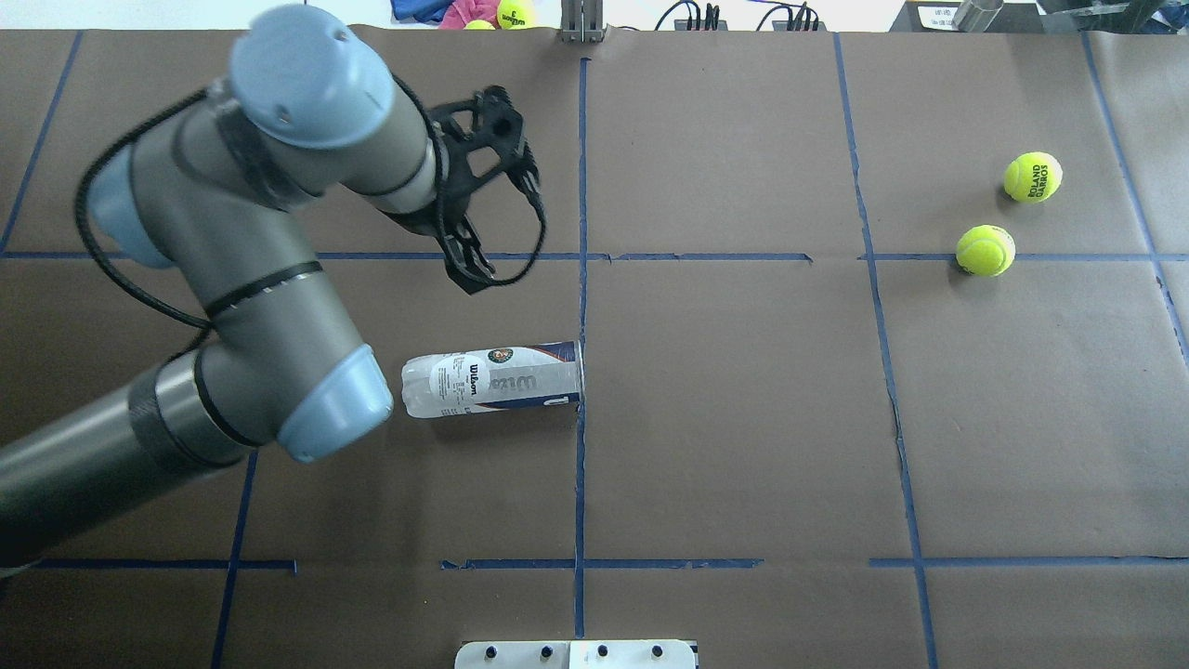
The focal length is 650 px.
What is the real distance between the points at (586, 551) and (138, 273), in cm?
70.9
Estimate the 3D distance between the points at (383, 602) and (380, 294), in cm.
38.8
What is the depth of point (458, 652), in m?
0.711
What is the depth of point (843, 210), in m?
0.928
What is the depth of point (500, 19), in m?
1.138
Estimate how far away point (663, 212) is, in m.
0.925
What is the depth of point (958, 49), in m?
1.029
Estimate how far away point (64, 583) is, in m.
0.737
